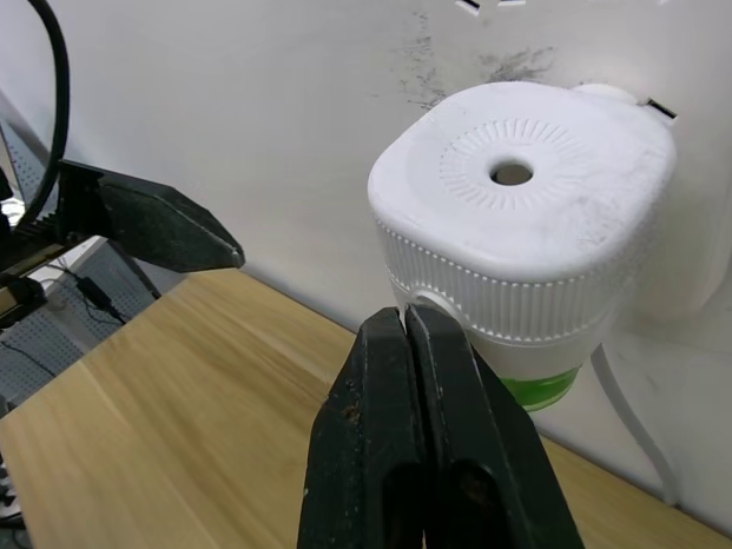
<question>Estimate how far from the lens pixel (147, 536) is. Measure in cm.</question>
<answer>approx. 34.0 centimeters</answer>
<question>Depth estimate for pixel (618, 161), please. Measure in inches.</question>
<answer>approx. 3.5 inches</answer>
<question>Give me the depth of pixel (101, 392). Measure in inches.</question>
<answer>approx. 19.0 inches</answer>
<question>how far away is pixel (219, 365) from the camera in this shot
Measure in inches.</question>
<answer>approx. 18.0 inches</answer>
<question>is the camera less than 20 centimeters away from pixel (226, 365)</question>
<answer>no</answer>
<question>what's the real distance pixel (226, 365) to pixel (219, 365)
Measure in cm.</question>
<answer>approx. 0.8 centimeters</answer>
